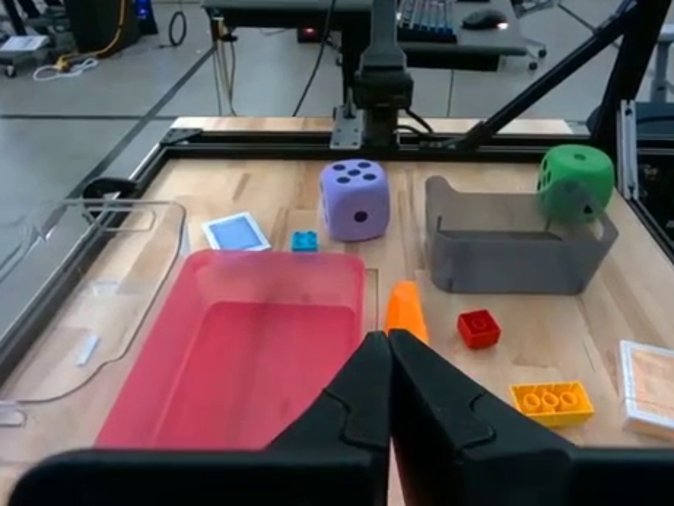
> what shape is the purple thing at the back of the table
a cube with rounded corners
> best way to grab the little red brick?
Close the fingers on two opposite sides and lift straight up.
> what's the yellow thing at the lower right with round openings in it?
a toy building brick
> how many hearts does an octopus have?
three
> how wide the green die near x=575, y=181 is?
~0.097 meters.
